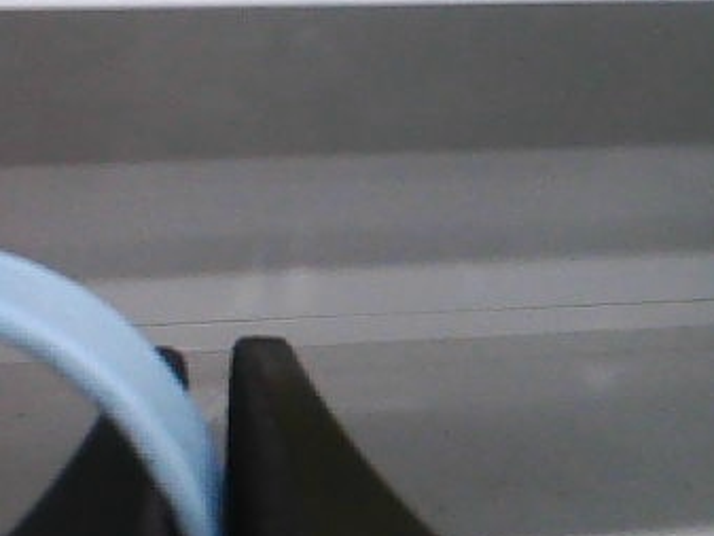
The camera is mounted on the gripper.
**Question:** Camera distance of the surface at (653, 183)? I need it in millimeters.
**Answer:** 697mm

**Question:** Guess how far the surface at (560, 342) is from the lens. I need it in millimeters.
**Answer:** 702mm

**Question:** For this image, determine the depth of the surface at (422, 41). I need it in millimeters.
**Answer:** 616mm

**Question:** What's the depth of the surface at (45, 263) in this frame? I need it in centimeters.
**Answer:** 61.3cm

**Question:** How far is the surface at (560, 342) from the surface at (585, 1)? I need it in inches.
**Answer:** 18.0in

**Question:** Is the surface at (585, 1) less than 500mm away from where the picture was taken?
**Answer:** Yes

